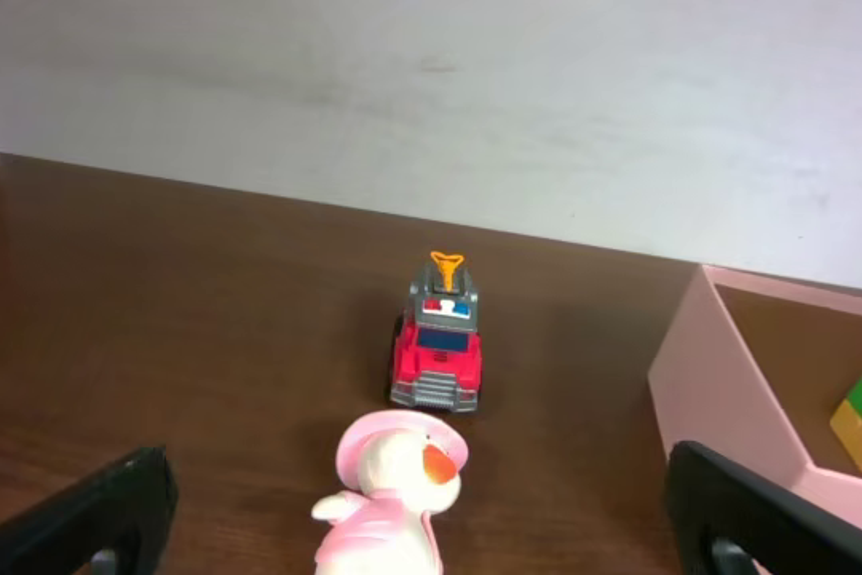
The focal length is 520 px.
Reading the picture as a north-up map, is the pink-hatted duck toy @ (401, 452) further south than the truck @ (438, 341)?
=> yes
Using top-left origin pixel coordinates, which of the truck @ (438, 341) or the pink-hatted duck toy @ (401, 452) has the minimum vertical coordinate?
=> the truck
